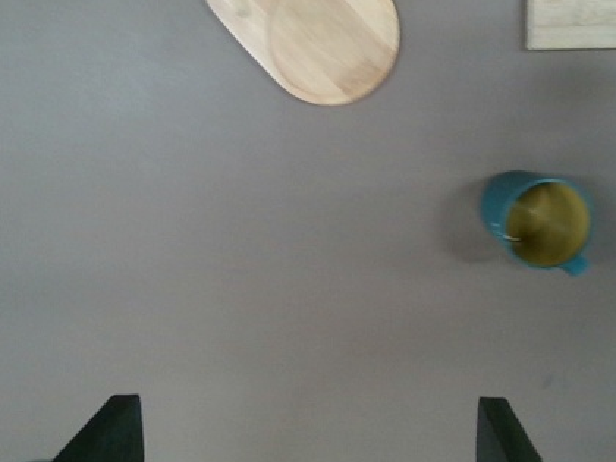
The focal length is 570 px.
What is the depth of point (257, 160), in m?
0.589
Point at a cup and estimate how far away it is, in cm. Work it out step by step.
Location: (537, 214)
Edges: (481, 210), (590, 230)
Size in the image = sqrt((590 - 481)**2 + (230 - 210)**2) = 111 px
Actual size ~ 10.5 cm
Distance from the camera = focal length * actual size / size in the image = 570 * 10.5 / 111 = 53.9 cm
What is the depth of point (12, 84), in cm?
57.6
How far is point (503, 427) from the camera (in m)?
0.131
